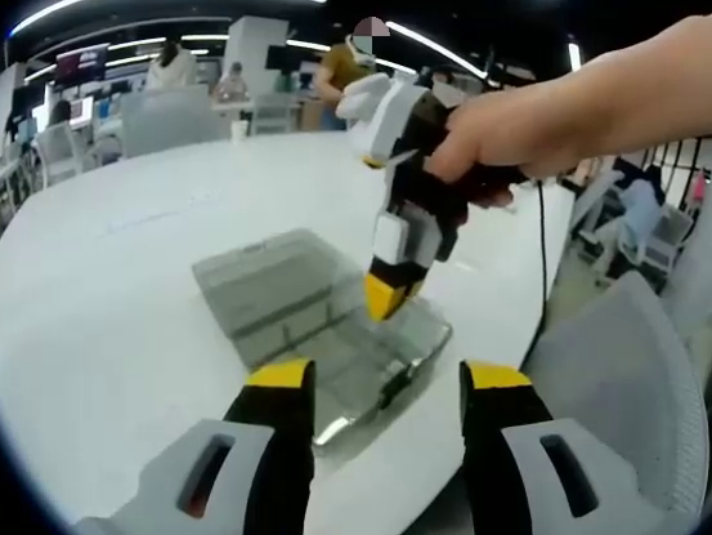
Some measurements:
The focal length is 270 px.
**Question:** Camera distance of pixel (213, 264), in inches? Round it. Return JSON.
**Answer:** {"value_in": 11}

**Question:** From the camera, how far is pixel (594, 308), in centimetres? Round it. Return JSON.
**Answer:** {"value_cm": 22}

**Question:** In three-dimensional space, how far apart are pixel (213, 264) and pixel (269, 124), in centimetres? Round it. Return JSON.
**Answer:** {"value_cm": 304}

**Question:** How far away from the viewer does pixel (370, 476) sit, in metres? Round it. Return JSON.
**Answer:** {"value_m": 0.16}

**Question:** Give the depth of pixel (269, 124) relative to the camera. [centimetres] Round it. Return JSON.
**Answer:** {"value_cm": 272}

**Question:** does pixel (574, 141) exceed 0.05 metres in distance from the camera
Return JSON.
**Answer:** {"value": true}

